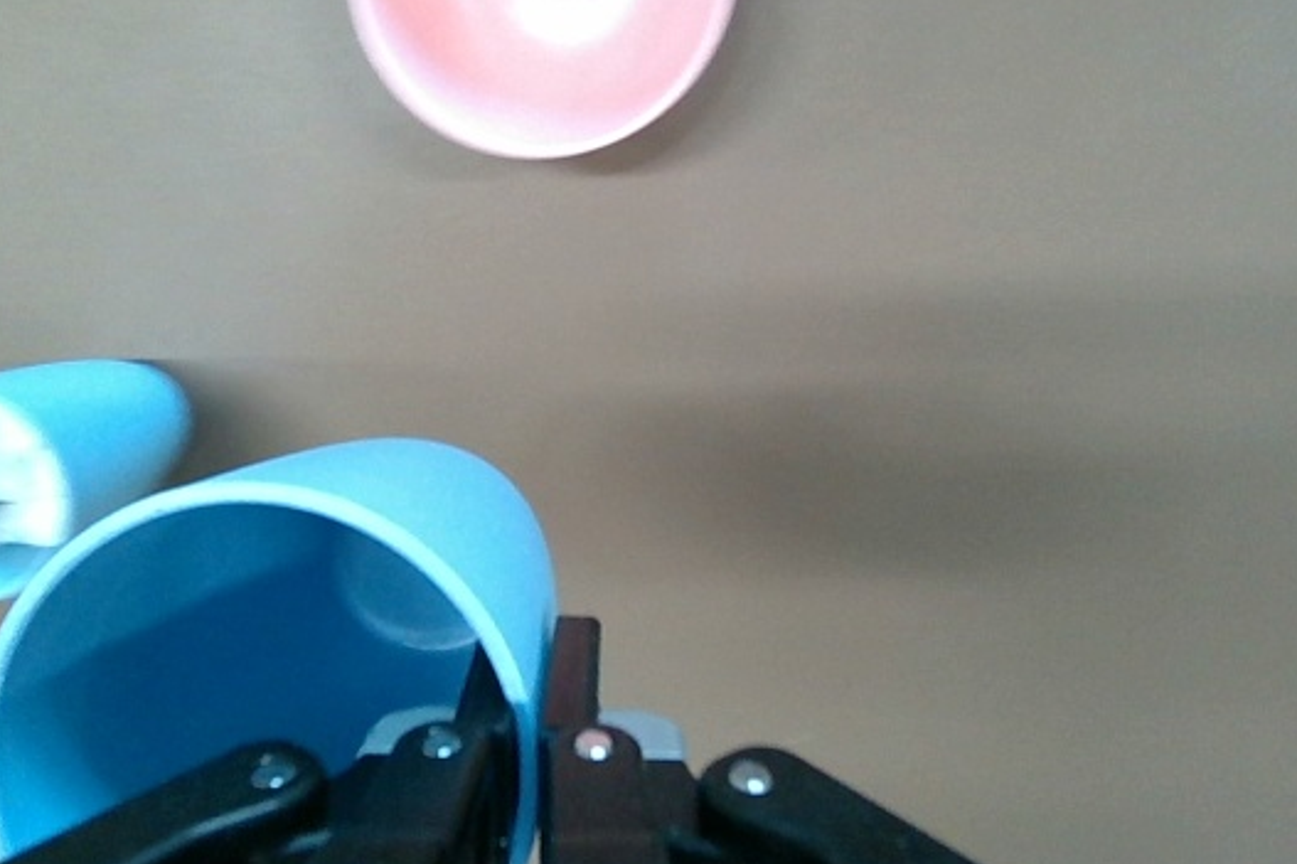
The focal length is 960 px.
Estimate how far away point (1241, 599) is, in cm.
40.3
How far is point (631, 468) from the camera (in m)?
0.416
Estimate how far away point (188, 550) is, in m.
0.171
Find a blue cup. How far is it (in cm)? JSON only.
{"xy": [316, 594], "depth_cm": 21.2}
